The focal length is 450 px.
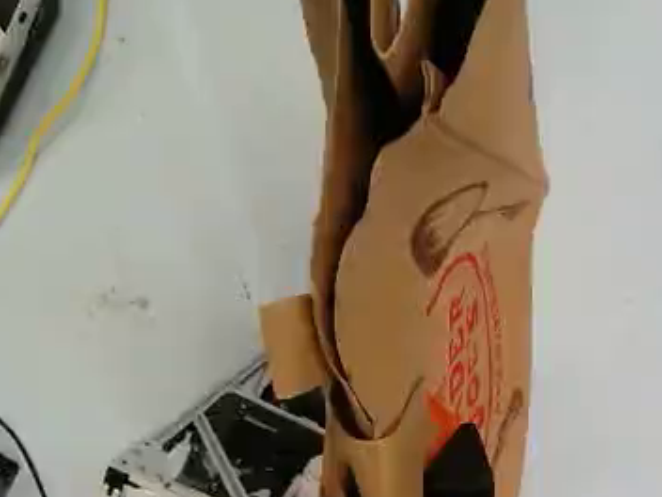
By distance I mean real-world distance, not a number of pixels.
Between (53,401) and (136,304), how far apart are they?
0.334 meters

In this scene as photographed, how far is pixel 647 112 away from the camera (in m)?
0.830

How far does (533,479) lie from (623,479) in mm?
213

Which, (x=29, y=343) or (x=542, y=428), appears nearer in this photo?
(x=542, y=428)

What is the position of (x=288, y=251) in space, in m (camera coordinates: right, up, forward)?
(-0.086, -0.010, 1.011)

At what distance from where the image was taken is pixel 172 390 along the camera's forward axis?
1.091 meters

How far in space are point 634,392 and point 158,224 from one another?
1.103m

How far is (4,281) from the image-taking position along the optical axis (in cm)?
114.8

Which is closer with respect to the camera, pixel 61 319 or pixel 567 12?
pixel 567 12

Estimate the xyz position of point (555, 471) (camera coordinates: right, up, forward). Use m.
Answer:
(0.516, -0.512, 0.902)

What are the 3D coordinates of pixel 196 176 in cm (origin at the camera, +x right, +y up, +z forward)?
(-26.9, 14.1, 104.2)

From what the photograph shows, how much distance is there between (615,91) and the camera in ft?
2.763

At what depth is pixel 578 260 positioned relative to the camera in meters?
0.872

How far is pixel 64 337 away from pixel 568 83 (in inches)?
47.75

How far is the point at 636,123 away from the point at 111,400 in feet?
4.244

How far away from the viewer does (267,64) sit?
0.991m

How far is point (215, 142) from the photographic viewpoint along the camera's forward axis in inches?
40.44

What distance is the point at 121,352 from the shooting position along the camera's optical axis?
1.107 metres

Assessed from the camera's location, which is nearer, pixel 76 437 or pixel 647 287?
pixel 647 287

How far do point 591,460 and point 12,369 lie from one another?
137.4 cm

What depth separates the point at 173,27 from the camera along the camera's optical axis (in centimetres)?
102.8
